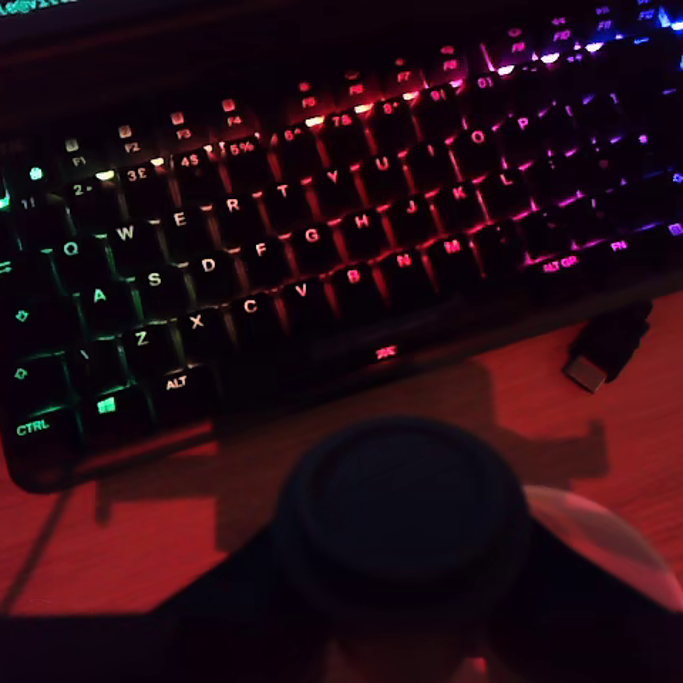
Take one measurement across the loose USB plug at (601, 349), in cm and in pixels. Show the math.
Real size: about 4.2 cm
Endpoints: (576, 383), (637, 302)
Size in pixels = sqrt((637 - 576)^2 + (383 - 302)^2) = 101 px
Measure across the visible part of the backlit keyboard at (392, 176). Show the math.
Real size: about 12.4 cm
Endpoints: (358, 48), (441, 360)
Size in pixels = sqrt((441 - 358)^2 + (360 - 48)^2) = 323 px
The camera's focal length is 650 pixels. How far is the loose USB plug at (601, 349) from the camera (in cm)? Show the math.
Depth = focal length * real size / size in pixels = 650 * 4.2 / 101 = 27.0 cm
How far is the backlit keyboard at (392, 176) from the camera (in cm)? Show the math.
Depth = focal length * real size / size in pixels = 650 * 12.4 / 323 = 25.0 cm
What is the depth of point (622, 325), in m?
0.255
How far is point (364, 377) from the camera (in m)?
0.228
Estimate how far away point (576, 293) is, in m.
0.237
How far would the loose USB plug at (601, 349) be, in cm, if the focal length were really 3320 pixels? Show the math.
Depth = focal length * real size / size in pixels = 3320 * 4.2 / 101 = 138.1 cm
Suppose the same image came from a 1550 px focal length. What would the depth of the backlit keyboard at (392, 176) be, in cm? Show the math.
Depth = focal length * real size / size in pixels = 1550 * 12.4 / 323 = 59.5 cm
